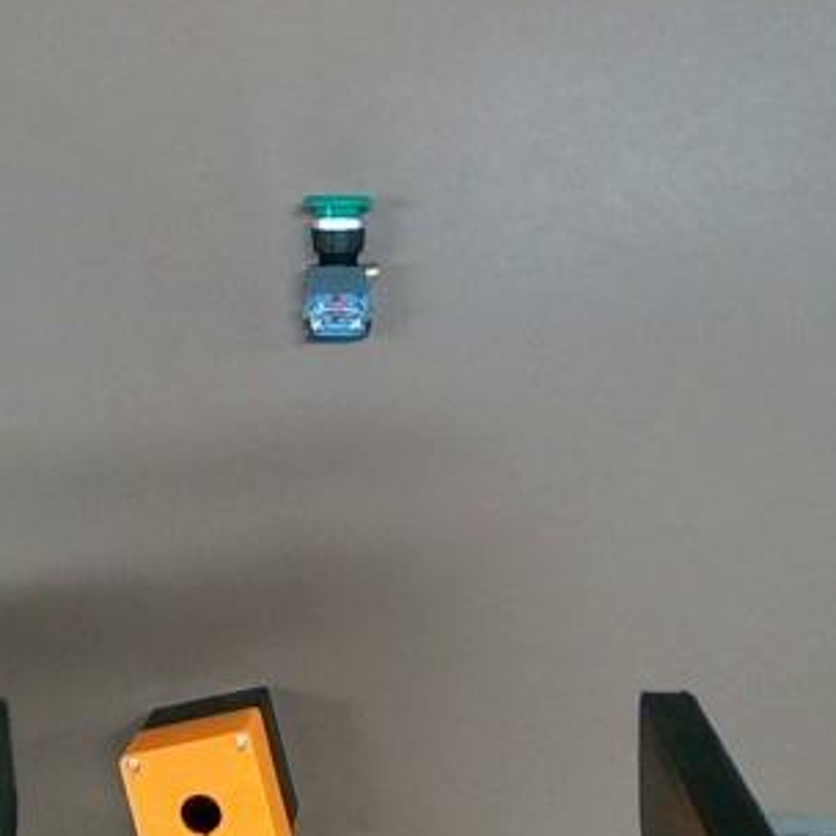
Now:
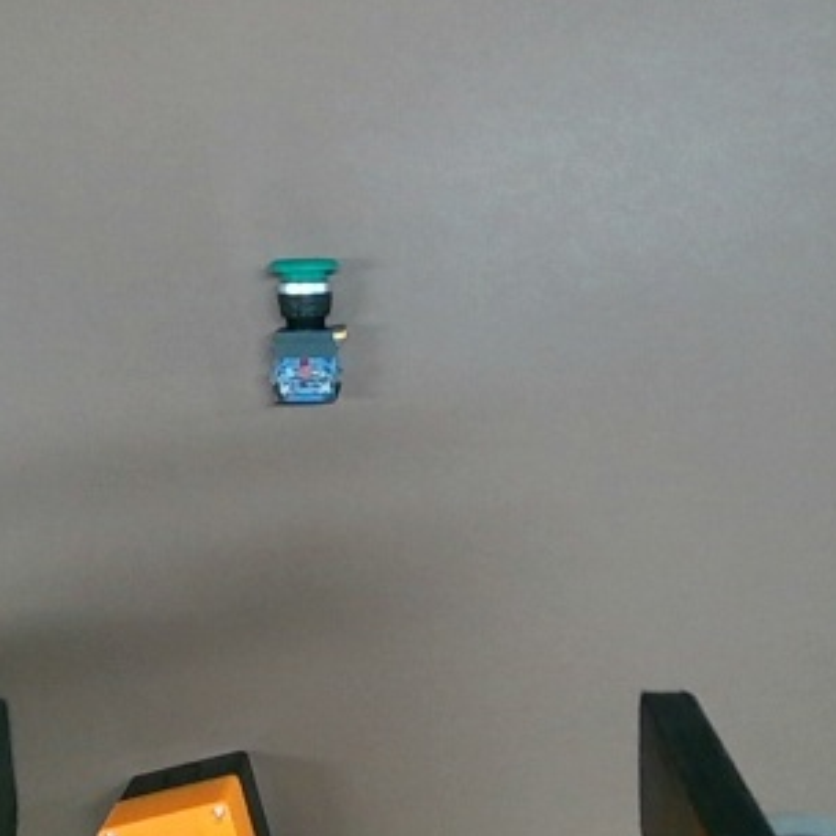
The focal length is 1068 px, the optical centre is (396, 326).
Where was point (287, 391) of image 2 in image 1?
[318, 327]
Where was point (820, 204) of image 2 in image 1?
out of view
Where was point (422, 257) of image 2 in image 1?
[455, 197]
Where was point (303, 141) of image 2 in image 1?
[340, 79]
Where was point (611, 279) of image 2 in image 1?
[644, 223]
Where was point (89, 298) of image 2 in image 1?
[122, 231]
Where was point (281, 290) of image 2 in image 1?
[315, 225]
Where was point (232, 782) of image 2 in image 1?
[253, 714]
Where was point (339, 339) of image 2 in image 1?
[372, 276]
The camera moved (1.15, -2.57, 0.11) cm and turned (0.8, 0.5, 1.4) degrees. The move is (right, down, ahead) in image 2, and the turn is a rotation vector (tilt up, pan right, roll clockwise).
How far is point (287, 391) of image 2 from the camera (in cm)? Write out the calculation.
Same point in image 1: (318, 327)
Lens distortion: small
With the camera's turn undone = (318, 327) rotated by (-0.8, -0.5, -1.4) degrees = (309, 344)
Shift in y = 344 - 391 = -47 px
Pixels from centre = 344 - 326 = 18 px
Depth = (focal length * move down - pixels from centre * move ahead) / shift = (1068 * (-2.57) - 18 * 0.11) / (-47) = (-2744.76 - 1.98) / (-47) = -2746.74 / (-47) = 58.4 cm
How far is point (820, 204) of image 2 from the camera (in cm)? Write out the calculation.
Same point in image 1: out of view, so can't triangulate
Estimated depth ≈ 58.4 cm
